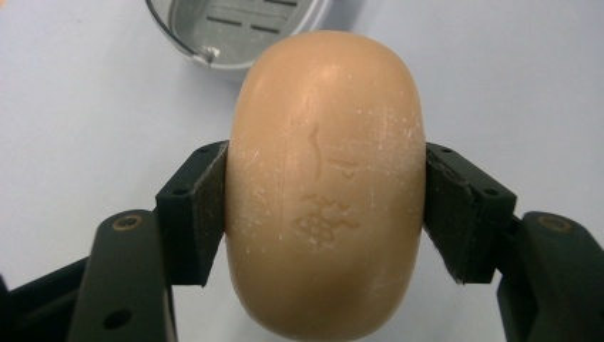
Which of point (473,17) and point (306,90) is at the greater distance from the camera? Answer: Point (473,17) is deeper.
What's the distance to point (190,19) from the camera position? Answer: Its depth is about 6.6 inches.
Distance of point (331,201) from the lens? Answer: 3.1 inches or so.
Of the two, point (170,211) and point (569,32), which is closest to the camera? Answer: Closer: point (170,211)
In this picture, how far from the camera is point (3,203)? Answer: Somewhere near 7.7 inches.
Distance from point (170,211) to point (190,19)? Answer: About 5.4 inches.
